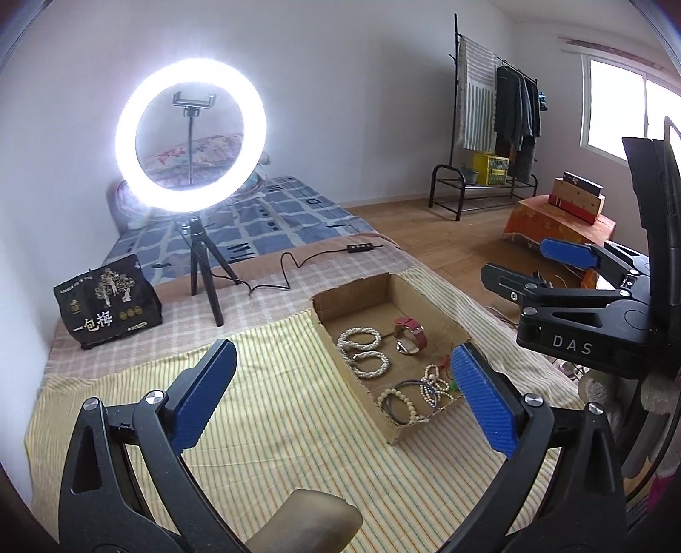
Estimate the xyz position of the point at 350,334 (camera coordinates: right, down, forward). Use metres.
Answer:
(0.014, 0.108, 0.419)

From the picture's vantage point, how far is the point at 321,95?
145.4 centimetres

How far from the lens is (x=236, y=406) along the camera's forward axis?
30.8 cm

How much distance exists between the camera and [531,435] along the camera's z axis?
0.157ft

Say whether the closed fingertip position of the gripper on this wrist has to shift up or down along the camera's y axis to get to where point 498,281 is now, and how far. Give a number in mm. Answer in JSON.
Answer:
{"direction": "up", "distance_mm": 26}

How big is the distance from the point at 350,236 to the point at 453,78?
2103mm

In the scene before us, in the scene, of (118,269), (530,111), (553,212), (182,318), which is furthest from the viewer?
(530,111)

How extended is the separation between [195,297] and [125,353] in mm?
210

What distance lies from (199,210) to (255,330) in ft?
0.765

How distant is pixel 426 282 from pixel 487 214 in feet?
6.062

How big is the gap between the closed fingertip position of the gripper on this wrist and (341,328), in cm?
31.7

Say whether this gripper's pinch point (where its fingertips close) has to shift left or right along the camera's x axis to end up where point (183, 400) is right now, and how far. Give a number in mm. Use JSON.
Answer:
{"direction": "left", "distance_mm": 53}

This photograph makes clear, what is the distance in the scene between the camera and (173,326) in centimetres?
43.5

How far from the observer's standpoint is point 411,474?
229 mm

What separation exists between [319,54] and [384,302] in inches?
65.86

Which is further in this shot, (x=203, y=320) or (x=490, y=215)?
(x=490, y=215)

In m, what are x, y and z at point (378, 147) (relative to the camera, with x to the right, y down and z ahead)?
(0.279, -0.916, 1.833)

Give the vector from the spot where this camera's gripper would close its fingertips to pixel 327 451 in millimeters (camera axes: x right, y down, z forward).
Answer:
(-17, 187, 130)

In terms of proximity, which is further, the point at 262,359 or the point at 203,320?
the point at 203,320

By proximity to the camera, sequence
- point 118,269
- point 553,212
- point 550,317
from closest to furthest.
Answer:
point 550,317 → point 118,269 → point 553,212

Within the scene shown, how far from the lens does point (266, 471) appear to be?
23.1 cm

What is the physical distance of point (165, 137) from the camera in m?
1.139

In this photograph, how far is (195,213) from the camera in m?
0.411

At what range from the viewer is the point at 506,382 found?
0.076 meters

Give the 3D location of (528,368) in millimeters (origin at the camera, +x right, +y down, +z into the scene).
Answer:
(322, 172, 343)

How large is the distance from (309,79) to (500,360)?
1.759m
